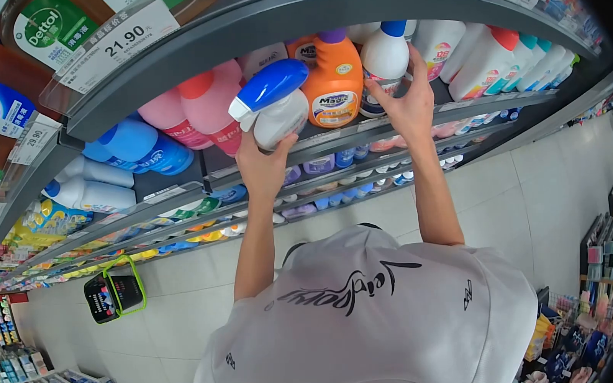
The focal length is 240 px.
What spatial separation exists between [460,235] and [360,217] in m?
1.252

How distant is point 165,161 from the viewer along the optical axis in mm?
381

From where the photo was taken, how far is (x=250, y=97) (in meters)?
0.195

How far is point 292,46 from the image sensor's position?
369mm

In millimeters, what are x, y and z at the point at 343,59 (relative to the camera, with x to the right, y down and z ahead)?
(51, -171, 268)

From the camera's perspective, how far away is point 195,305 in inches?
56.60

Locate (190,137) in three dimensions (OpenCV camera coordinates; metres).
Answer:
(-0.210, -0.103, 0.388)

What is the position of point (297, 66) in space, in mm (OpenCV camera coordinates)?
(-7, -128, 217)

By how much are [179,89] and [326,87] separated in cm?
21.2

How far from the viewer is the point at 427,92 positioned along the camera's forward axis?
0.922 feet

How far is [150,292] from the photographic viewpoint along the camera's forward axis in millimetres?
1590

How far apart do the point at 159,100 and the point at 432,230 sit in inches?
19.09

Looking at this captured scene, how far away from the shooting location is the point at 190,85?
0.239m

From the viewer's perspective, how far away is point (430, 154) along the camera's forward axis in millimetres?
322

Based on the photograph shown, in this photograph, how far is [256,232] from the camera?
38.1cm
